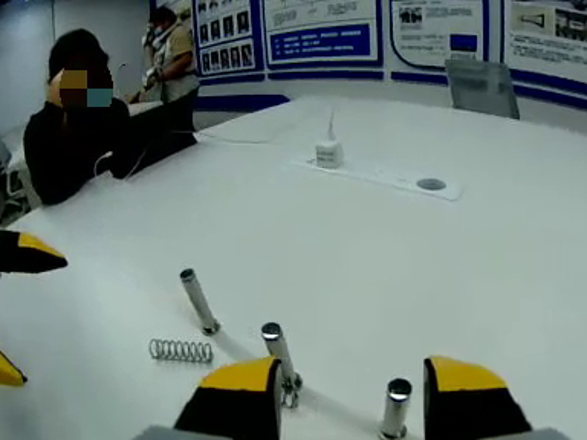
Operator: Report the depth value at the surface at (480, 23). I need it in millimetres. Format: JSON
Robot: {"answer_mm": 1456}
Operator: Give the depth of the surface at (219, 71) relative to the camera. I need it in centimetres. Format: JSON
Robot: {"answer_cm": 329.3}
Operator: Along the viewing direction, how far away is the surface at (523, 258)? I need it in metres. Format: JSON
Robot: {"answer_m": 0.258}
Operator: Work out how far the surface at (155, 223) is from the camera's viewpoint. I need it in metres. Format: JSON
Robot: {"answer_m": 0.425}
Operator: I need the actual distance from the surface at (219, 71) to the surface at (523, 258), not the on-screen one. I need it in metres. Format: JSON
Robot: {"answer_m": 3.650}
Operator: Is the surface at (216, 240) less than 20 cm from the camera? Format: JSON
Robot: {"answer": false}
